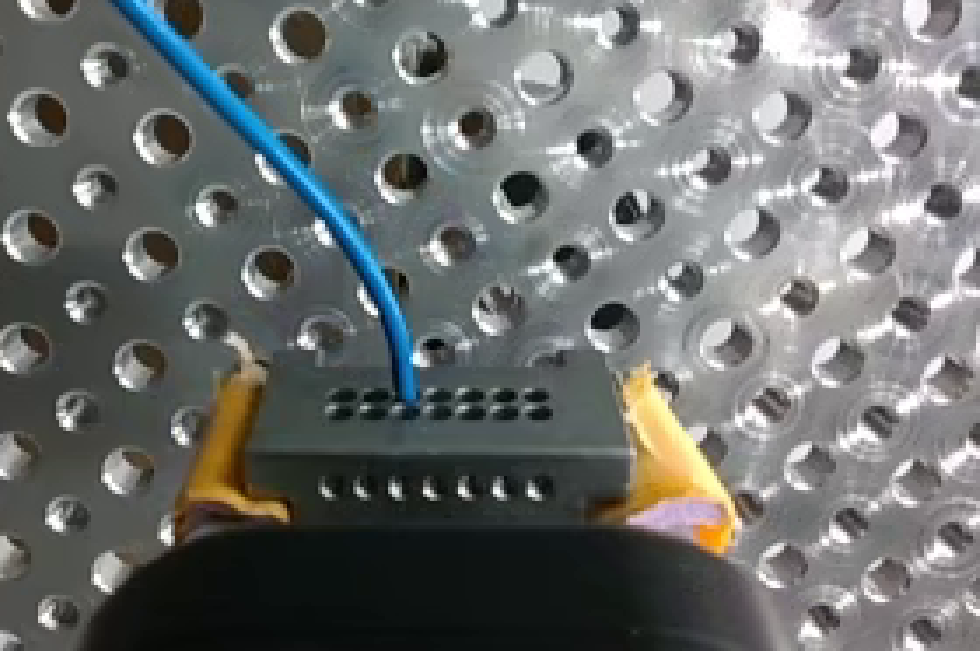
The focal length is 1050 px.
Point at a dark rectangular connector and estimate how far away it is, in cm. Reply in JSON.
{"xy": [509, 449], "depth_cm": 10.8}
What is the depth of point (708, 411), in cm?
18.8
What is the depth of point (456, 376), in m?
0.121
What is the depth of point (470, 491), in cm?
11.0
